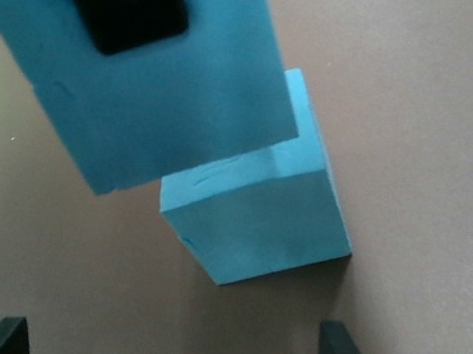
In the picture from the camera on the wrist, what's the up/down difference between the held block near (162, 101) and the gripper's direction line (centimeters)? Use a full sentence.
The up/down move of the end effector in its own frame that lines it up with the held block near (162, 101) is 7.7 cm up.
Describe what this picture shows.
Two blue blocks are seen over a plain brownish-grey surface, one close to the camera with a black part against it and the other resting on the surface, with dark tips at the bottom corners.
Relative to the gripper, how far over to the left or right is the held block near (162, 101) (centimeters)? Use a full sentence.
To line the gripper up with the held block near (162, 101), it needs to move 0.2 cm left.
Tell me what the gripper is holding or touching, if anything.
a blue block
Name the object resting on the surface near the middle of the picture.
a light blue block
